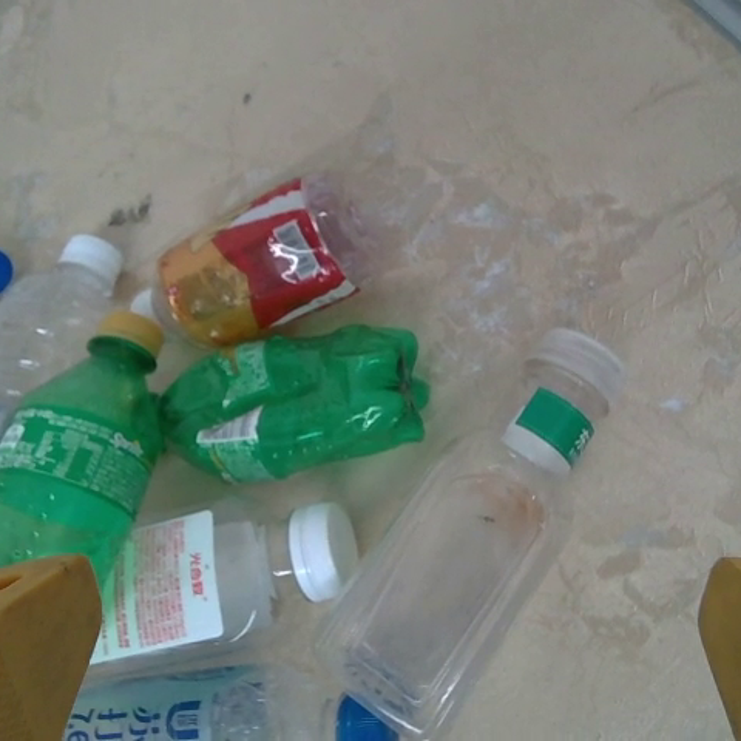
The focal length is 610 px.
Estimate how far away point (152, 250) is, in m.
0.360
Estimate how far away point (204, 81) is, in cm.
38.4
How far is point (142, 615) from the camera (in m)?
0.253
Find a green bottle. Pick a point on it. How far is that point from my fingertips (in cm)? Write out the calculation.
Where the fingertips would meet: pixel (399, 586), depth ≈ 9.4 cm
Green bottle: pixel (64, 482), depth ≈ 22.9 cm
Ahead = object depth − fingertip depth = 22.9 − 9.4 = 13.5 cm
Right of the fingertips ≈ -12.6 cm
Down from the fingertips ≈ 1.0 cm
Straight-line distance = √(ahead² + right² + down²) = √(13.5² + (-12.6)² + 1.0²) = 18.5 cm
